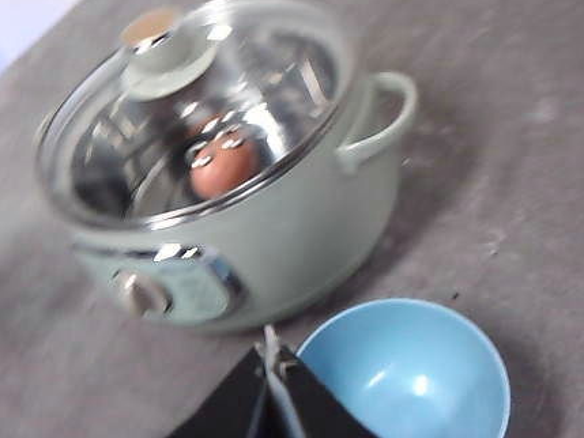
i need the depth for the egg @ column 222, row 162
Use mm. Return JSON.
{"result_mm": 458}

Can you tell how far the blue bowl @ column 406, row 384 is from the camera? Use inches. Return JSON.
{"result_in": 14.6}

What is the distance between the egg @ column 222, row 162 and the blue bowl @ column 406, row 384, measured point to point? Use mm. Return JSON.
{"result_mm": 206}

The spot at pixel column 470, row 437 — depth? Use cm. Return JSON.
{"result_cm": 33.2}

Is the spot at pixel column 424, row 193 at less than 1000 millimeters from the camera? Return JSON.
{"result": true}

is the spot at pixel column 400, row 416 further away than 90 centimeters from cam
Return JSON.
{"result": false}

